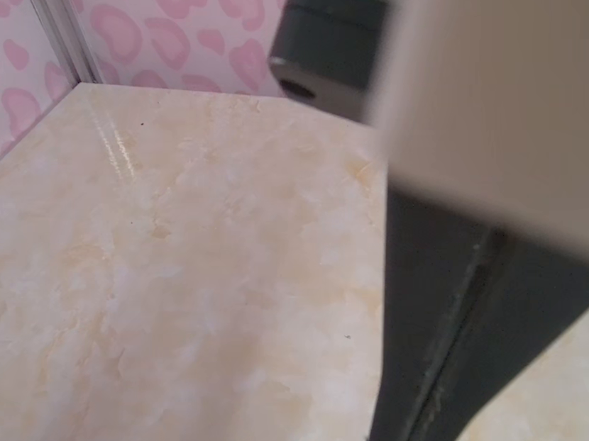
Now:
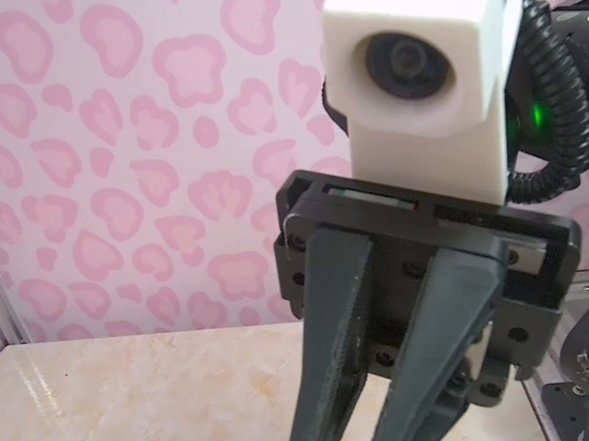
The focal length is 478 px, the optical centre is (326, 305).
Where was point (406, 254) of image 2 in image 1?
moved
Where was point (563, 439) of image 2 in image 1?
out of view
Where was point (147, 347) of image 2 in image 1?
[229, 107]
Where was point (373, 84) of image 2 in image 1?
moved
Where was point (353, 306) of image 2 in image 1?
moved
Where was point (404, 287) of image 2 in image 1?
moved
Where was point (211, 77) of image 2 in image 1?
out of view
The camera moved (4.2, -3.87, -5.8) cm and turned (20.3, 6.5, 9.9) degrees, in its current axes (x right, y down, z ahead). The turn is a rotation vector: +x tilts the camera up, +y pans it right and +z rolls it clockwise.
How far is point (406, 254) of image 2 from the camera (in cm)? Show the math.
In image 1: it moved, so can't triangulate
Depth ≈ 15.0 cm
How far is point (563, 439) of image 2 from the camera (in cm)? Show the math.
In image 1: out of view, so can't triangulate
Depth ≈ 44.1 cm
